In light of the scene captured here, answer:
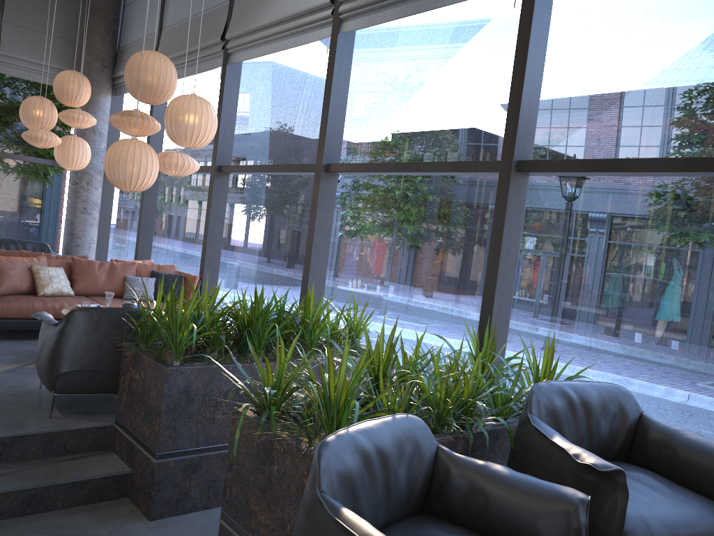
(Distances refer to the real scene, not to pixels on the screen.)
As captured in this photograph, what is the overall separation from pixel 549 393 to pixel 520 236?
141 cm

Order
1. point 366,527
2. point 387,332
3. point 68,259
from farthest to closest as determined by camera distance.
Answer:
point 68,259
point 387,332
point 366,527

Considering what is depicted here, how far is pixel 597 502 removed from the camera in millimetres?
2422

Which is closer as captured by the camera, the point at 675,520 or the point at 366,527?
the point at 366,527

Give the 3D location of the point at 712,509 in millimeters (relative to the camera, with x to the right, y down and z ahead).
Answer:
(1521, 1034, 2647)

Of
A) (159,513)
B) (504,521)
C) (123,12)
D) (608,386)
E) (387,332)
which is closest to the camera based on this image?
(504,521)

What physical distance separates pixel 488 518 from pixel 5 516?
269 centimetres

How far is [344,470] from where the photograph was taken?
204 centimetres

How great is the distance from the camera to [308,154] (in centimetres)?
608

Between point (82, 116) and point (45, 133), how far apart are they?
0.50 meters

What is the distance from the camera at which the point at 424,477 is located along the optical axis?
2426mm

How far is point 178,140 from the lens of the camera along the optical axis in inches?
215

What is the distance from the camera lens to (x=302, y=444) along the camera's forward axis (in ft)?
8.32

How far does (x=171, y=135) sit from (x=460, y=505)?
4226mm

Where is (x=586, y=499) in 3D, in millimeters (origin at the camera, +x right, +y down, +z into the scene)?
(821, 828, 2216)

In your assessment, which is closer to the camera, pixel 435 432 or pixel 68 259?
pixel 435 432

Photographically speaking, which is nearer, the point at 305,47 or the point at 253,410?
the point at 253,410

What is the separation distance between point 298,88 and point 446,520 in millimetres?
4868

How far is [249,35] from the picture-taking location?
22.0 feet

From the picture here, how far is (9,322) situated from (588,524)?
5537 millimetres

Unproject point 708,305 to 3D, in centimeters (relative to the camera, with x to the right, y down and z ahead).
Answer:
(185, 20, 325)

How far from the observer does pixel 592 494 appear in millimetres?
2448

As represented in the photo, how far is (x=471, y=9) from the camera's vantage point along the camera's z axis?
4607 millimetres
